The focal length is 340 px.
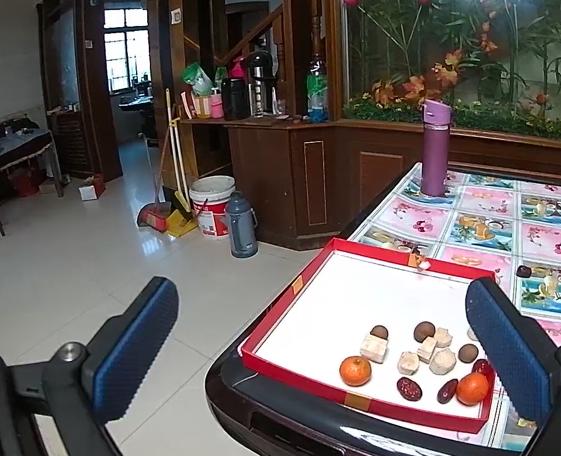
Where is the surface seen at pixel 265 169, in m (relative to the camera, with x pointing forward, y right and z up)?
(1.837, -0.082, 0.316)

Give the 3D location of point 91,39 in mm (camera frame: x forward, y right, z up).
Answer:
(2760, -2061, 1862)

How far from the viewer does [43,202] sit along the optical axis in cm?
294.8

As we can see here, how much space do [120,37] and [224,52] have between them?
3836 mm

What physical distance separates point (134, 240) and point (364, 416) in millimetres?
2189

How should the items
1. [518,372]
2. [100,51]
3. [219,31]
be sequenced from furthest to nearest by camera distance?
[100,51] → [219,31] → [518,372]

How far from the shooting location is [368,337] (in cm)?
35.1

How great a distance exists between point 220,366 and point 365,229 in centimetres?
36.0

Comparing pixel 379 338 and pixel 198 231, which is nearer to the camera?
pixel 379 338

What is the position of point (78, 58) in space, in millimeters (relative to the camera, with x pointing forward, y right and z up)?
(2847, -2241, 1689)

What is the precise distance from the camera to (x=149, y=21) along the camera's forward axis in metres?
1.960

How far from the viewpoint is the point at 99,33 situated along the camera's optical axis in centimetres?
280.0

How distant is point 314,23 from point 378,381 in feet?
6.058

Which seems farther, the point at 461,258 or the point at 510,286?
the point at 461,258

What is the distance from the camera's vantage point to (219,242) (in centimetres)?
212.7

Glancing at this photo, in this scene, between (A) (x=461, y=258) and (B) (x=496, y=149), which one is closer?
(A) (x=461, y=258)

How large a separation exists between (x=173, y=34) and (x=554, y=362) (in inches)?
92.36

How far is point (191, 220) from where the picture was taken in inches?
90.41

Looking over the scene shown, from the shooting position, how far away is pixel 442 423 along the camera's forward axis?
0.840 ft

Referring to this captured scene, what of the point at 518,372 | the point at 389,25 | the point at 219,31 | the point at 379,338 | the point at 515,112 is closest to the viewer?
the point at 518,372

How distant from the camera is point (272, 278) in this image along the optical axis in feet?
5.751

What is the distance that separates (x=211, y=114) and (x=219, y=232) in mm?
726

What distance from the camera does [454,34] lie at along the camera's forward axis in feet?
3.959
